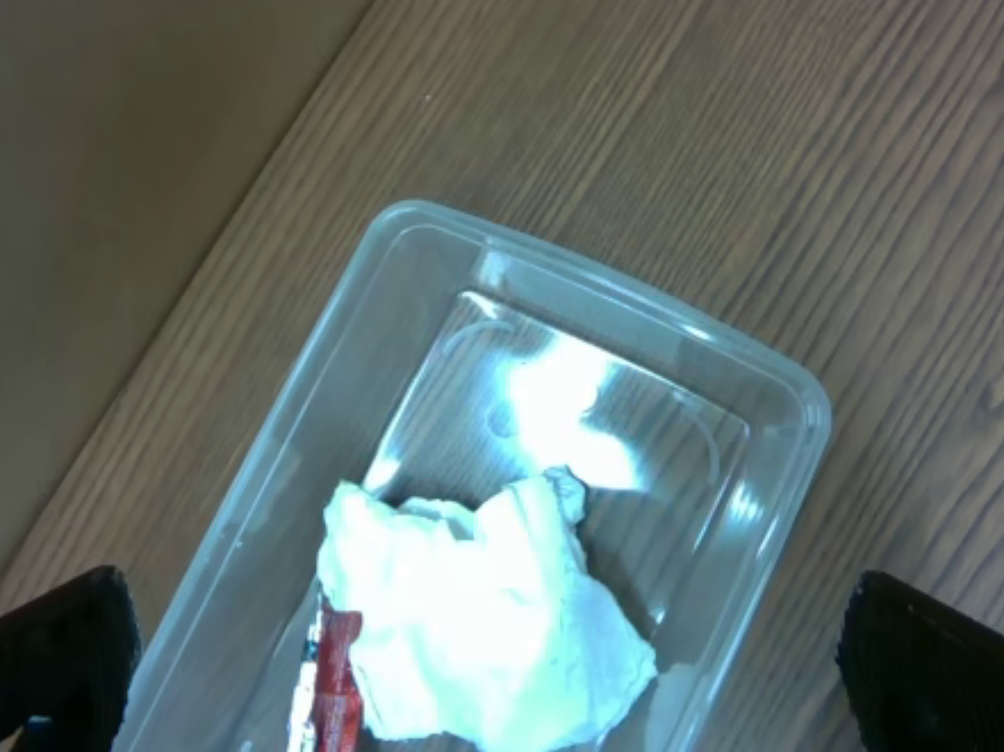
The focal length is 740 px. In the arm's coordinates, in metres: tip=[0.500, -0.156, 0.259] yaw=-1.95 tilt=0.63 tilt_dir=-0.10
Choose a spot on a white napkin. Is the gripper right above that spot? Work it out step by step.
White napkin: at (499, 650)
Where the gripper would land: (597, 510)
Offset right in the picture ≈ -0.040 m
Offset up in the picture ≈ -0.057 m
Picture right, in the arm's axes = (cos(yaw), sin(yaw)) = (cos(-1.95), sin(-1.95)) = (-0.370, -0.929)
Picture up, in the arm's axes = (-sin(yaw), cos(yaw)) = (0.929, -0.370)
Move = offset right * picture right + offset up * picture up = -0.040 * (-0.370, -0.929) + (-0.057) * (0.929, -0.370) = (-0.038, 0.058) m
Target = tip + move = (0.500, -0.156) + (-0.038, 0.058) = (0.462, -0.098) m
Distance to move = sqrt((-0.038)^2 + 0.058^2) = 0.069 m
Lined up (within 0.02 m)? 0.069 >= 0.02, so no
